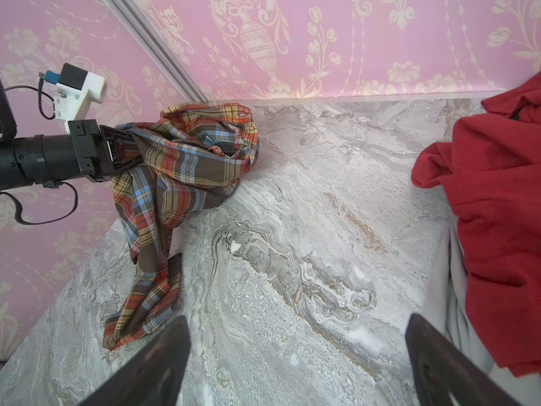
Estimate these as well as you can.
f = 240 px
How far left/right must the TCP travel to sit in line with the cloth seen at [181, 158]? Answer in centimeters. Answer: 16.1 centimeters to the left.
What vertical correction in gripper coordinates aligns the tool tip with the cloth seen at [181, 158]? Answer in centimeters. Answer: 2.7 centimeters down.
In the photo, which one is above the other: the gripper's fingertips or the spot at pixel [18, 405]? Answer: The gripper's fingertips.
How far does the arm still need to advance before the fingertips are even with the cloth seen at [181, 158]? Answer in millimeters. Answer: 268 millimeters.
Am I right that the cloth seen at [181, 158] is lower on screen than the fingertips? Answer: No.
